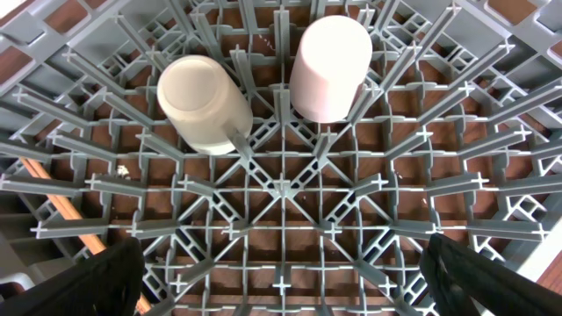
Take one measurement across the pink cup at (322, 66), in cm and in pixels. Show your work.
Physical size ~ 5.8 cm
Edges: (296, 59), (364, 79)
Size in the image = sqrt((364 - 296)**2 + (79 - 59)**2) = 71 px
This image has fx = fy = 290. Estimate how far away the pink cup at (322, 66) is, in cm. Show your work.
Depth = focal length * physical size / size in the image = 290 * 5.8 / 71 = 23.7 cm
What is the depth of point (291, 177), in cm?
30.4
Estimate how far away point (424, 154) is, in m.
0.29
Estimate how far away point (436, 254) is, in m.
0.09
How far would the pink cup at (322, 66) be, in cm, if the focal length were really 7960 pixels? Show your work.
Depth = focal length * physical size / size in the image = 7960 * 5.8 / 71 = 650.3 cm
